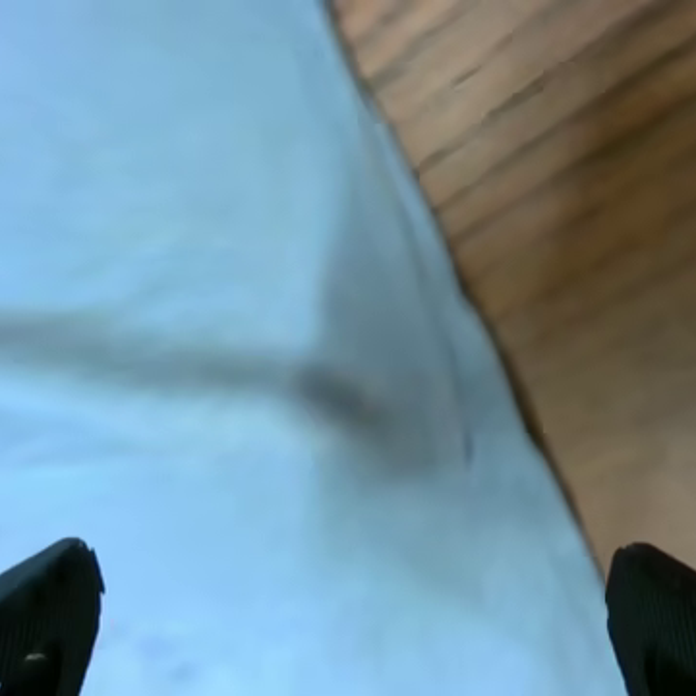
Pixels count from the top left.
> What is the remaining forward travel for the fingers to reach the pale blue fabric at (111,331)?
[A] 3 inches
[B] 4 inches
B
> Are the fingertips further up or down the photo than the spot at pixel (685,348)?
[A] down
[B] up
A
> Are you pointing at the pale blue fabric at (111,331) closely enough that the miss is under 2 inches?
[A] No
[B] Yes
A
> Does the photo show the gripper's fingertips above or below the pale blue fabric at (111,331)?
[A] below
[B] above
A
